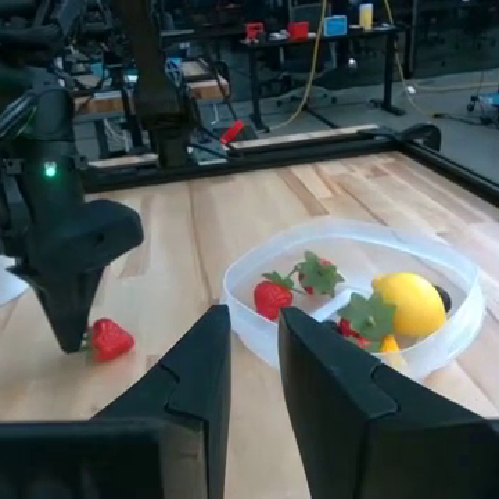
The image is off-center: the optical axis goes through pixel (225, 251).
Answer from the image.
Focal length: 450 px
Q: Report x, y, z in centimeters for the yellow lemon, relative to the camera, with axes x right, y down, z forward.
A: (12.9, 2.9, 32.0)
